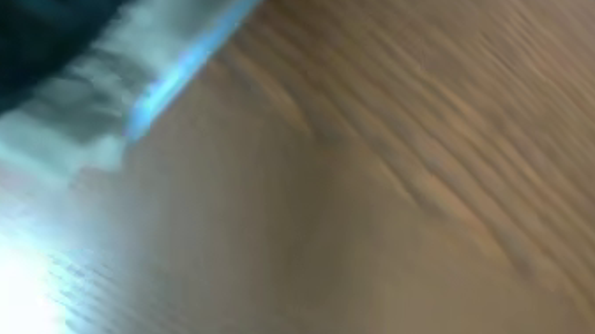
Query: Please tell me the depth of point x=82, y=78 as seen from the camera. Answer in inches. Roughly is fine.
Result: 10 in
Query: Please tell me the depth of point x=43, y=71 as seen from the camera. Answer in inches. Roughly is fine.
Result: 9 in
Query: Please tell me the depth of point x=465, y=45 as seen from the camera. Answer in inches. Roughly is fine.
Result: 14 in
Query: Please tell me the depth of point x=249, y=218 as seen from the camera. Answer in inches. Roughly is fine.
Result: 13 in
